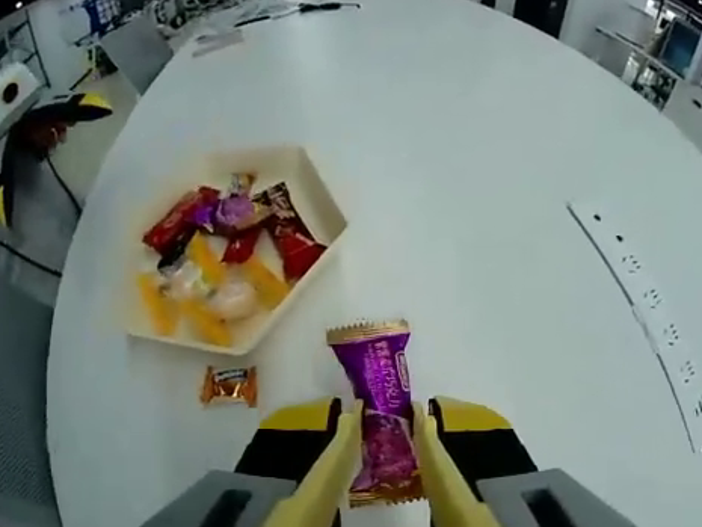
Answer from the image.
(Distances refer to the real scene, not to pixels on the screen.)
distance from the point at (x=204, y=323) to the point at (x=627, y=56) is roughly 336.0 centimetres
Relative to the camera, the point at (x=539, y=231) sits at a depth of 25.6 centimetres.
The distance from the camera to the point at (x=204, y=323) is 20.4 centimetres.
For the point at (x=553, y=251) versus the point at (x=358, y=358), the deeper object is the point at (x=553, y=251).
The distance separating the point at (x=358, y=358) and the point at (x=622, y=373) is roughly 21.6 centimetres.
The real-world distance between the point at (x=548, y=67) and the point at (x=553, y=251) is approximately 56.2 centimetres.
